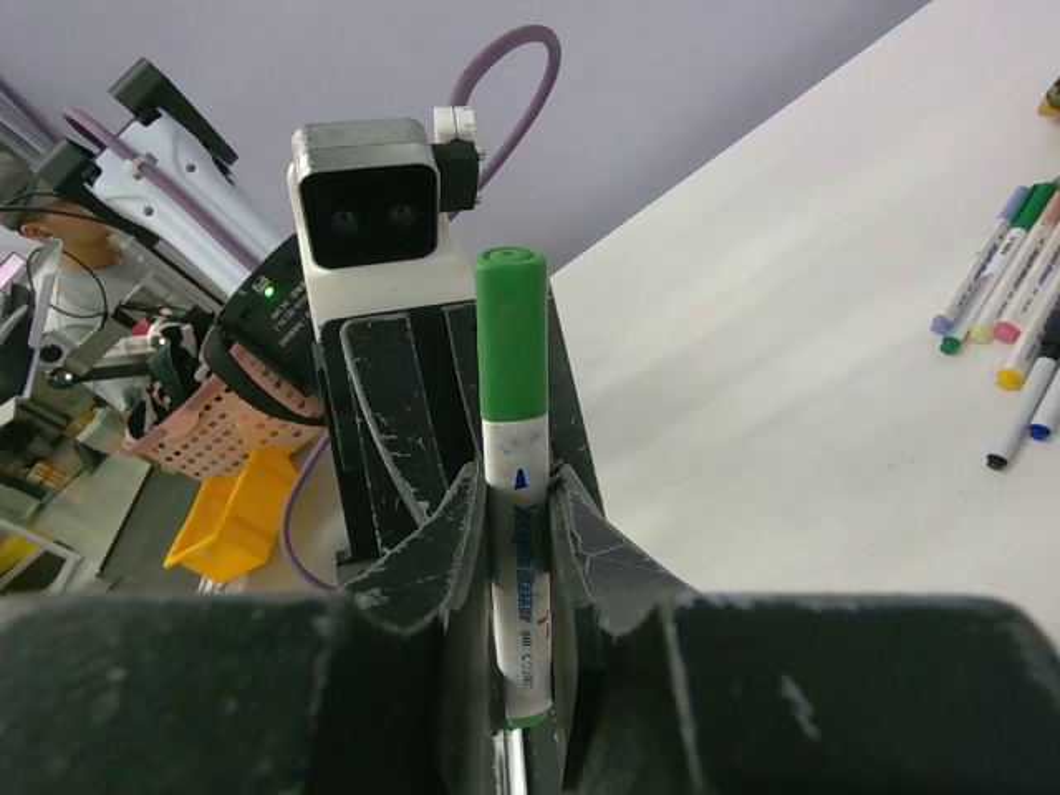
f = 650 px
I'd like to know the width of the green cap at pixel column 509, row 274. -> ~1.2 cm
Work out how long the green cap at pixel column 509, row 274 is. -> ~3.1 cm
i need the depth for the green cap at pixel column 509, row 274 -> ~11.0 cm
